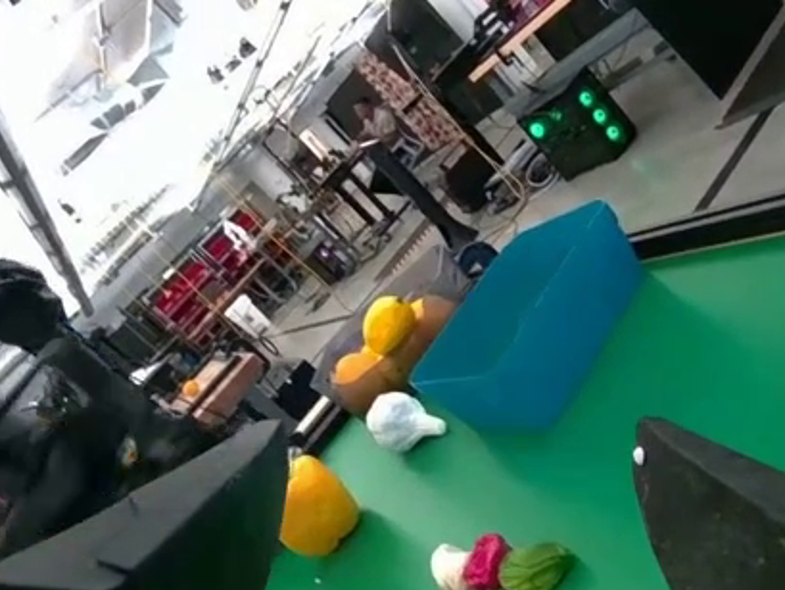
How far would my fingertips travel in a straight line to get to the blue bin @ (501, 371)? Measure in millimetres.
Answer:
318 mm.
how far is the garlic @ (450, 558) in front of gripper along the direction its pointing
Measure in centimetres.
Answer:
20.6 cm.
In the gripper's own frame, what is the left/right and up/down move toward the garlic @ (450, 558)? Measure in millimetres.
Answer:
Right 17 mm, down 194 mm.
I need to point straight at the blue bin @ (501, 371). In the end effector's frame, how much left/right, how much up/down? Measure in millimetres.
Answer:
Right 56 mm, down 111 mm.
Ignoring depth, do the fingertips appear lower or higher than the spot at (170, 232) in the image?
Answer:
Lower.
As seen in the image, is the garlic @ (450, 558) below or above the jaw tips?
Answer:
Below.
